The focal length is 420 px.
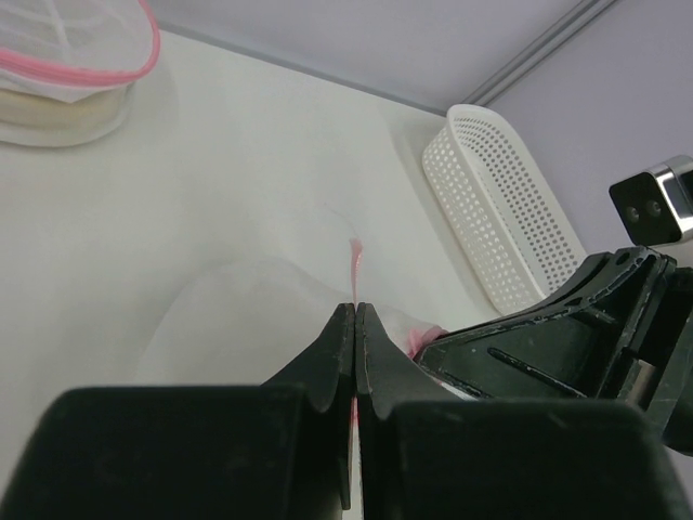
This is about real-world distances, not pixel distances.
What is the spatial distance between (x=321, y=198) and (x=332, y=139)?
10.7cm

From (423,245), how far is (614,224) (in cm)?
34.9

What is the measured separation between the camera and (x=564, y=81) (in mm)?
726

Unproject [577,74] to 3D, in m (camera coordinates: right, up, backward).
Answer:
(0.383, 0.317, -0.711)

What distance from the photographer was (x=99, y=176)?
0.342m

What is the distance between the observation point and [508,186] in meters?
0.765

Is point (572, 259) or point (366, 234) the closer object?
point (366, 234)

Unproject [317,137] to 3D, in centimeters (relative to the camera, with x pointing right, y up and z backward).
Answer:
(-4.4, 15.7, -53.9)

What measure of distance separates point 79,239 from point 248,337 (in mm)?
147

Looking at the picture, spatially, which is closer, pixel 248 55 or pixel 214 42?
pixel 214 42

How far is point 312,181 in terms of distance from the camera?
49.6cm

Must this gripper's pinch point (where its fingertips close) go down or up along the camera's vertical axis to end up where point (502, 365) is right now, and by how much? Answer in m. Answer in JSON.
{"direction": "down", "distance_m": 0.032}

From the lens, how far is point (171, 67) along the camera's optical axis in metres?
0.438

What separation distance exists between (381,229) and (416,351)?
337mm

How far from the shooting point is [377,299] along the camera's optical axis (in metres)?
0.481

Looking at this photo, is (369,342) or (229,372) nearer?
(369,342)

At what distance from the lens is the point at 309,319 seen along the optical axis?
394mm

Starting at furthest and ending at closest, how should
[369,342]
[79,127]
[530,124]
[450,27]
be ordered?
[530,124] → [450,27] → [79,127] → [369,342]

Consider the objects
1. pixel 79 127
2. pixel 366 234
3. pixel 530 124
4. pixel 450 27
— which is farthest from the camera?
pixel 530 124

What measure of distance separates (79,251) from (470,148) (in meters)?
0.648

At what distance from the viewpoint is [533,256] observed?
0.743 meters

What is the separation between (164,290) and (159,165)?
121 millimetres

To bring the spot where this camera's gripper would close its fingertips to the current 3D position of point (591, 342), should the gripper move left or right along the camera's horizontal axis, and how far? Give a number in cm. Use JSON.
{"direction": "right", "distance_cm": 11.1}

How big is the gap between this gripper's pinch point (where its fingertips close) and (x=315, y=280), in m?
0.287

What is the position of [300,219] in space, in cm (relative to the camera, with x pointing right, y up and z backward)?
(-5.6, 4.5, -45.9)

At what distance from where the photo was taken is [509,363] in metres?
0.202

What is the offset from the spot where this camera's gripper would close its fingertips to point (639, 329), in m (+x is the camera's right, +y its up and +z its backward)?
(0.126, -0.012, -0.036)
